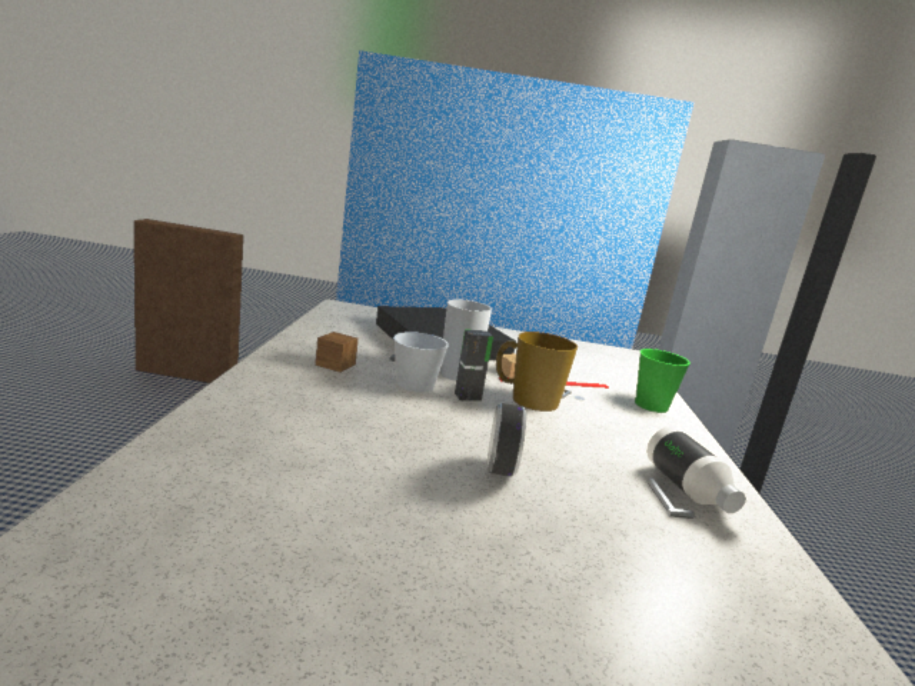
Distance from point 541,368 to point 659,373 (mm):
220
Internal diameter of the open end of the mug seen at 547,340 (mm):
92
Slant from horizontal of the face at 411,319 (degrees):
0
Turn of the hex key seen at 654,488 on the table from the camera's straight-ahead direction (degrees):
6
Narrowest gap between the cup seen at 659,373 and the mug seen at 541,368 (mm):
133
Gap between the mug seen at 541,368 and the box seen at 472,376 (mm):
33
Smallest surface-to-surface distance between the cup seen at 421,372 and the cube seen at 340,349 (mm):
77
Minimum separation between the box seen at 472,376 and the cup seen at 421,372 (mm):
22
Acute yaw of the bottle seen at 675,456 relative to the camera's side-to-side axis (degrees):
75
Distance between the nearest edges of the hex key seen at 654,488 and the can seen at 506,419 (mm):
171
